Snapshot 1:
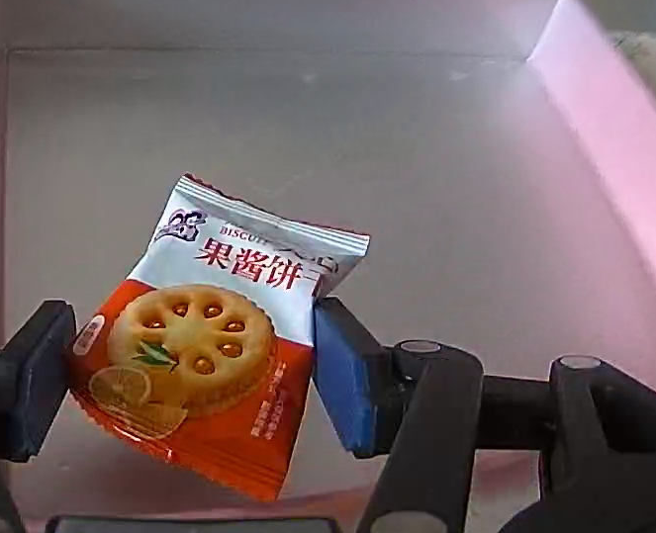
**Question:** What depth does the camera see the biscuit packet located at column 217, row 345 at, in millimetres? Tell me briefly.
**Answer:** It's about 133 mm away.

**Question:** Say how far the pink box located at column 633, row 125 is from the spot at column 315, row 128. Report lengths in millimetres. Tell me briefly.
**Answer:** Close to 132 mm.

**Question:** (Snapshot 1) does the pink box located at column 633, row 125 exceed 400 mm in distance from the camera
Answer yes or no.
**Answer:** no

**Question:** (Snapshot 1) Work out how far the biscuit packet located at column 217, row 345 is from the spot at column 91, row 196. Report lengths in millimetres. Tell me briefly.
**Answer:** Straight line: 112 mm.

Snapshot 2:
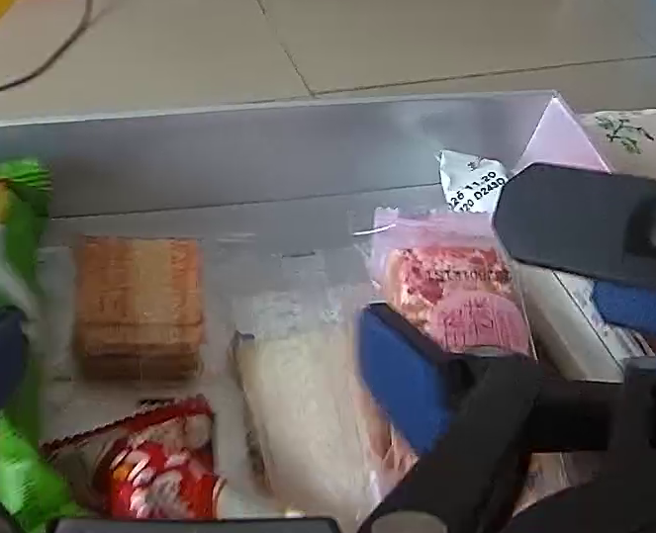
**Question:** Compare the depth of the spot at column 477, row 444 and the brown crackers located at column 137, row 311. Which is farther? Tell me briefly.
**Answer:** The brown crackers located at column 137, row 311 is deeper.

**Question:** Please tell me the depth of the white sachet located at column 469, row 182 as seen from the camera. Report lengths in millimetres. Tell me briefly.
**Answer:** 245 mm, roughly.

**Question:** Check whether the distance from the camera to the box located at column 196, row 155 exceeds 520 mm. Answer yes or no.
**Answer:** no

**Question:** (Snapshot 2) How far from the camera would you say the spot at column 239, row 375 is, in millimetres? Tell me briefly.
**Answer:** About 206 mm.

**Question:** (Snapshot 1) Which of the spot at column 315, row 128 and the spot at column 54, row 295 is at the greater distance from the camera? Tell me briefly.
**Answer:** The spot at column 315, row 128, it's more distant.

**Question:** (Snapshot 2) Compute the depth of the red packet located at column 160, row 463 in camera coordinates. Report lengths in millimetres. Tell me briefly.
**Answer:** 159 mm.

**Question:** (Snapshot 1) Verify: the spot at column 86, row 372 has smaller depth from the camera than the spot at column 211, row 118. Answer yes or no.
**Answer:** yes

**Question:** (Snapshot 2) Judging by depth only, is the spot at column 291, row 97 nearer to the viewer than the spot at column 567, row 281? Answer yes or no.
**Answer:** no

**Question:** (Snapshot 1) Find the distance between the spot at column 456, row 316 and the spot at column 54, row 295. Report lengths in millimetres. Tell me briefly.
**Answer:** It's about 126 mm.

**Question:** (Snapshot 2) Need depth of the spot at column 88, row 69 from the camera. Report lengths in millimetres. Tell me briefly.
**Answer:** 744 mm.

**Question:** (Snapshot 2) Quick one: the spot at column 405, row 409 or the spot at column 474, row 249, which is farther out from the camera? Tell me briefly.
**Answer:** The farther one is the spot at column 474, row 249.

